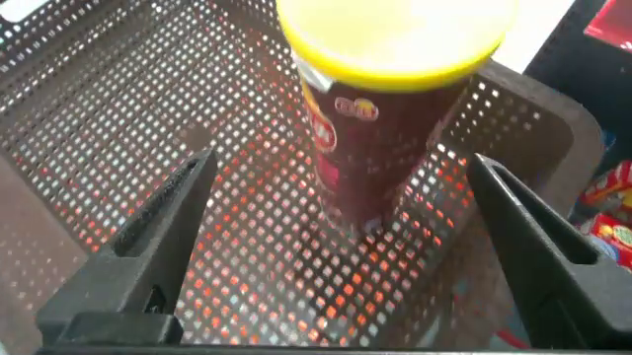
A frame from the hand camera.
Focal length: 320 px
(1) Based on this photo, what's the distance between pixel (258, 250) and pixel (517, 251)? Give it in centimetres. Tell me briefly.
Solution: That's roughly 23.4 cm.
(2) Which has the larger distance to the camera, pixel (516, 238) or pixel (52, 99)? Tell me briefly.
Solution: The farther one is pixel (52, 99).
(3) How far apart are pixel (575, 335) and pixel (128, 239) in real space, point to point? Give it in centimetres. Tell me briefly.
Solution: I get 11.0 cm.
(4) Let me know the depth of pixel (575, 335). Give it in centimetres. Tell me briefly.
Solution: Pixel (575, 335) sits about 7.4 cm away.
